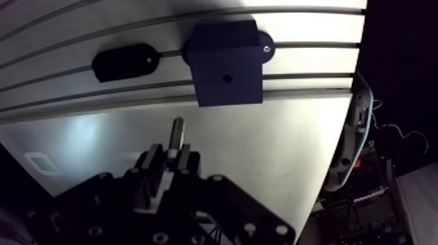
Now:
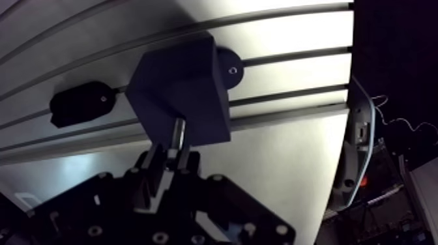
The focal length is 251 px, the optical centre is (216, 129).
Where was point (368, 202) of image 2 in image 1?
[354, 201]
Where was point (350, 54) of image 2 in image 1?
[358, 49]
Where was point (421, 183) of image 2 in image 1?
[406, 190]
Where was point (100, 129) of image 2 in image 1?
[135, 90]
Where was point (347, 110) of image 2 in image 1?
[350, 94]
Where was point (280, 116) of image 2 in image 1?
[297, 93]
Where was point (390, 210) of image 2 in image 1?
[374, 212]
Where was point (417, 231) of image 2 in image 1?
[398, 234]
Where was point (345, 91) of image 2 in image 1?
[351, 79]
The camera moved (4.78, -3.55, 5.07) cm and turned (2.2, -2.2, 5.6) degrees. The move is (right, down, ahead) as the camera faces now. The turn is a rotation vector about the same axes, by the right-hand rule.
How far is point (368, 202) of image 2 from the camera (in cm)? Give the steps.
Same point in image 1: (354, 201)
Lens distortion: too large to triangulate
Estimated depth ≈ 148.3 cm
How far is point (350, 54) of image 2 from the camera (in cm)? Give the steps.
Same point in image 1: (358, 49)
Lens distortion: too large to triangulate
Estimated depth ≈ 23.7 cm
